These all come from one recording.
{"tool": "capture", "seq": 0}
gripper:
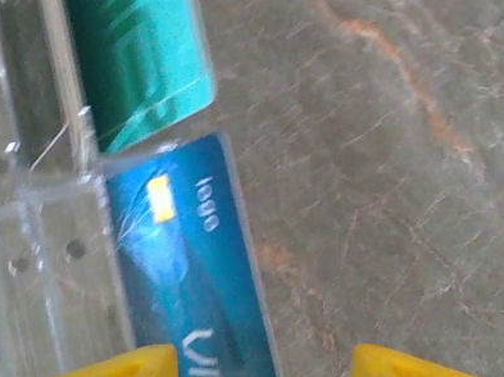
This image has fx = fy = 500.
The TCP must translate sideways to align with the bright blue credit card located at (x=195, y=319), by 0.7 inches left.
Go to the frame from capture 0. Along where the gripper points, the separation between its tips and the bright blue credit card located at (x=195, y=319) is 1.0 inches.
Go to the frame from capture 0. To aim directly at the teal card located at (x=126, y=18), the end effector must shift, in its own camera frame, up.
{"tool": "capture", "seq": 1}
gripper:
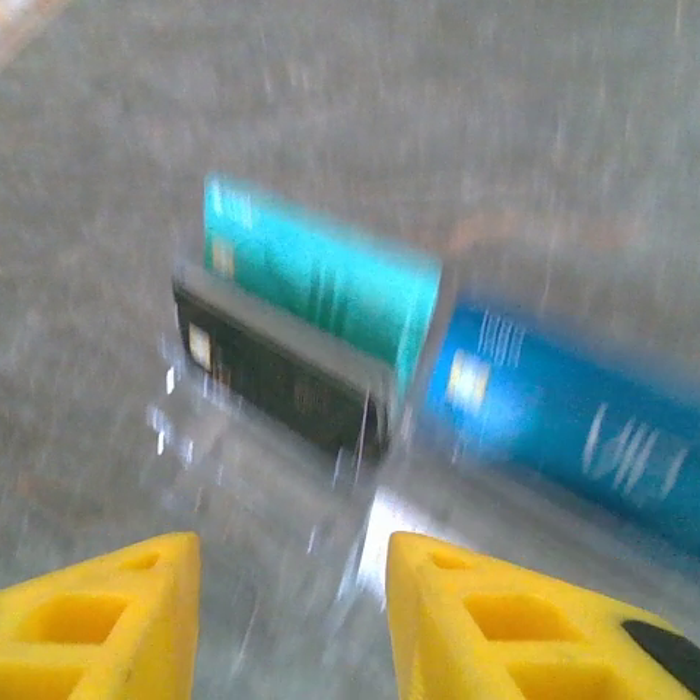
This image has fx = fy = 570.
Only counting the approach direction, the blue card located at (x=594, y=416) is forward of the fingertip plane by 1.9 inches.
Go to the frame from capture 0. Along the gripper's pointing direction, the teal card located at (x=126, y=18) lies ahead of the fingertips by 2.5 inches.
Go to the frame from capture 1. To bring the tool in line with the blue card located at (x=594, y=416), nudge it right.
